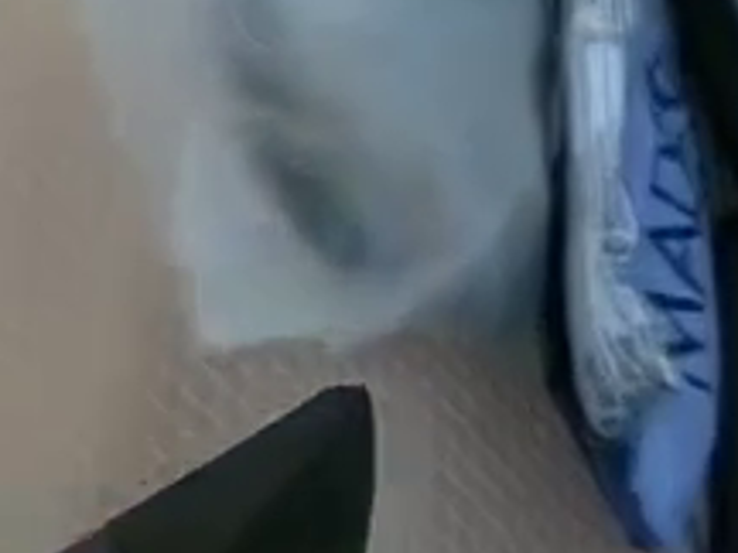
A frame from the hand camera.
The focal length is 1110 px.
> How far away from the viewer does pixel (x=261, y=110) sit? I need it in cm. Round it. Format: JSON
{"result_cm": 16}
> Which lies at a shorter distance from the camera: pixel (x=333, y=134) or the blue packet at (x=616, y=192)? Format: JSON
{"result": "blue packet at (x=616, y=192)"}
> How far is pixel (x=172, y=469) from me, looking through this camera? I need it in cm. Round it. Format: JSON
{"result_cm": 14}
> How far apart are pixel (x=374, y=11) and pixel (x=189, y=223) in real space, point to point? I need it in cm. Round it. Format: JSON
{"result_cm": 4}
> Could you work out the distance between pixel (x=408, y=8) and the blue packet at (x=616, y=192)? I need it in cm. Round it. Format: JSON
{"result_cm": 5}
> Estimate the distance between the camera and pixel (x=408, y=8). I need it in cm. Round it. Format: JSON
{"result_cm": 16}
> Distance of pixel (x=203, y=302) relative to pixel (x=333, y=134)? I need it in cm. Round it. Format: JSON
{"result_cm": 3}
